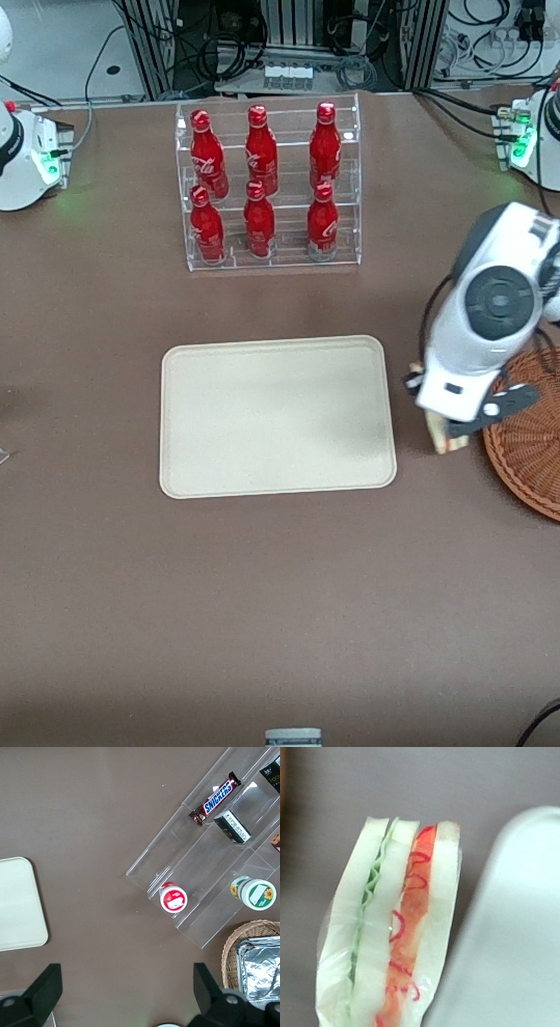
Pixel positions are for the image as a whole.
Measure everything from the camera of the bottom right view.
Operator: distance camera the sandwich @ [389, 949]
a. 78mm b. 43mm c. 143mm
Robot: c
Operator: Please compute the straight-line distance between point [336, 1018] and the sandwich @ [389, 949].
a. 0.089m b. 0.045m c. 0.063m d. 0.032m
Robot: d
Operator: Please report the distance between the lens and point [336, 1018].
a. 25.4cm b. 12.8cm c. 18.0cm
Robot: b
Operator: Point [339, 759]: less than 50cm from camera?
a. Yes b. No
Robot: a
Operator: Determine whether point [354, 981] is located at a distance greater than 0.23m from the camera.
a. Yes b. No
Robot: b
